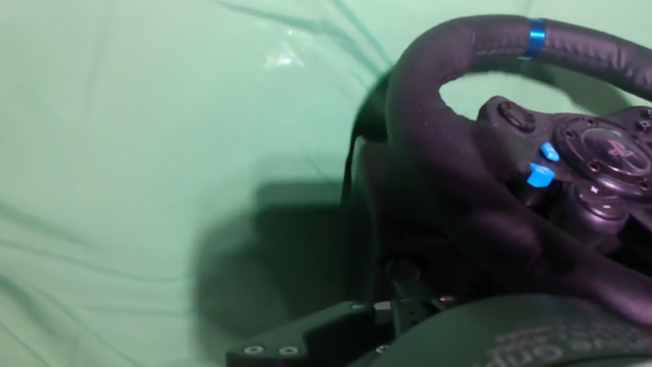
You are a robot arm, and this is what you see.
Camera distance of the buttoned hub seen at (571,174)?
=> 254 mm
Camera distance of the spot at (555,256)?
=> 181 mm
Camera distance of the spot at (477,19)?
=> 324 mm
Camera distance of the spot at (169,332)?
=> 422 mm
